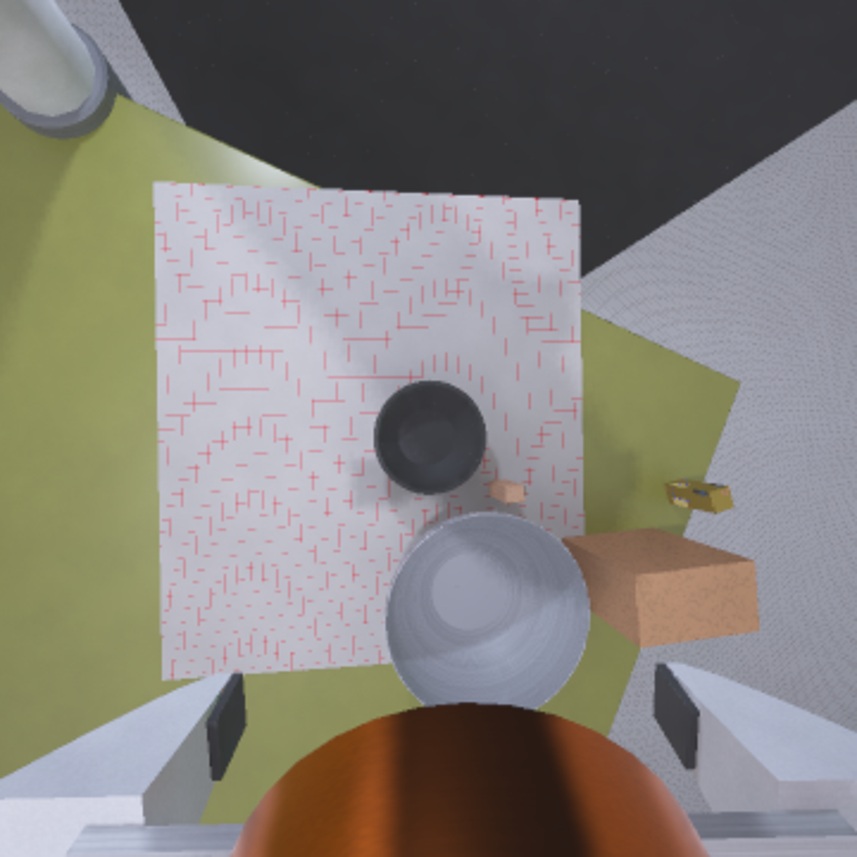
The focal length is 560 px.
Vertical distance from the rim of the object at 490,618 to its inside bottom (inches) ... 3 inches
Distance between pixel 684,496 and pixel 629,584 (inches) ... 6 inches
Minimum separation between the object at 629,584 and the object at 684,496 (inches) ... 1 inch
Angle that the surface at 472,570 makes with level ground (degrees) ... 0°
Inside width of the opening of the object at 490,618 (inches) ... 6 inches
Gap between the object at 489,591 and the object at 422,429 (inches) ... 1 inch
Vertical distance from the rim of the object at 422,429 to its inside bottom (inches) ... 1 inch
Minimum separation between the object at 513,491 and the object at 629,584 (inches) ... 3 inches
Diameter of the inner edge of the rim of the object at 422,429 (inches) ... 4 inches
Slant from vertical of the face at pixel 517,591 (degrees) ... 55°
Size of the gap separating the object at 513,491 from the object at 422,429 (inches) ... 1 inch
